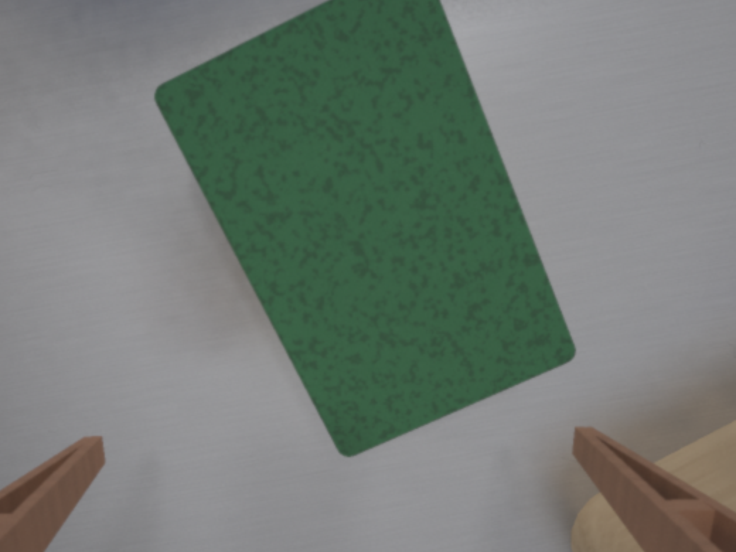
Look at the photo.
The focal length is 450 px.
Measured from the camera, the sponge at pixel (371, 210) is 94 mm away.
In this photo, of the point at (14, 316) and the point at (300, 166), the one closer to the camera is the point at (300, 166).
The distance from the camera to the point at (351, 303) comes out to 99 mm.
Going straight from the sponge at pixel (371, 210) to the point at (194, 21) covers 68 mm.
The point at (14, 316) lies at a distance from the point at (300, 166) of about 96 mm.
